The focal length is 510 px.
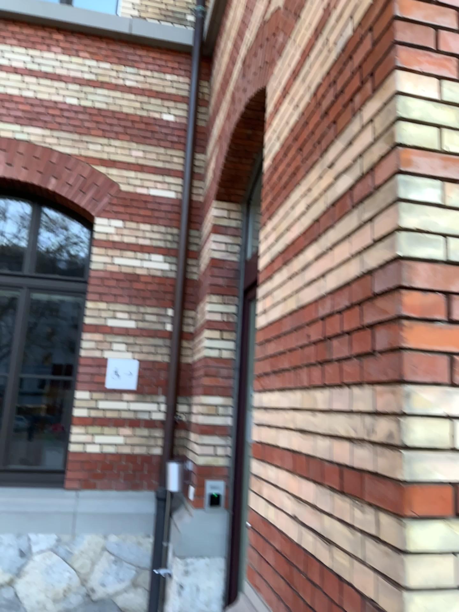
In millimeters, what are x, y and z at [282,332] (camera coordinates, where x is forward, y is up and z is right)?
(1985, -128, 208)

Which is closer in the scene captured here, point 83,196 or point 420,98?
point 420,98

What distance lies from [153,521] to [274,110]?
10.6ft

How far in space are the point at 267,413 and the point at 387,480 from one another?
890 millimetres

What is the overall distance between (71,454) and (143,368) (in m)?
0.90

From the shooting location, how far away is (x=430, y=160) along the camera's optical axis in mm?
1254

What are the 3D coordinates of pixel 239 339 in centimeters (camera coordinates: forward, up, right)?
(396, -31, 8)

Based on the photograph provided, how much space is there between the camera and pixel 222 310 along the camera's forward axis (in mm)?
3916

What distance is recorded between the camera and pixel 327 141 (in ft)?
5.58

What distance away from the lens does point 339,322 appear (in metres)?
1.47

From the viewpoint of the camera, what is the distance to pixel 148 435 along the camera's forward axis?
4352mm

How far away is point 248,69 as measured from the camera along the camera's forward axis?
3168 millimetres

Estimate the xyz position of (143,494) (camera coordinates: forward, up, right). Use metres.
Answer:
(4.19, -1.60, -0.70)

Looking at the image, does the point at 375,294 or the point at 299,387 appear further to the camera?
the point at 299,387

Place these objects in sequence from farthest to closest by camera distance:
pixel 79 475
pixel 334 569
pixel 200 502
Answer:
pixel 79 475 > pixel 200 502 > pixel 334 569

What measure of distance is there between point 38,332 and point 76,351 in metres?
0.39

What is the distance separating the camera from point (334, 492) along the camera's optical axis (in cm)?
140

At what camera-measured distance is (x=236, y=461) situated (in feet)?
12.1

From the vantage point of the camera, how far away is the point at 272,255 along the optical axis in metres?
2.23

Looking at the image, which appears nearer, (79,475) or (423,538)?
(423,538)

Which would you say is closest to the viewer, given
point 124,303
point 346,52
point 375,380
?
point 375,380

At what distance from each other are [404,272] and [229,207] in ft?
9.92

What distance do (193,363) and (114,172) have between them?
2.02 metres
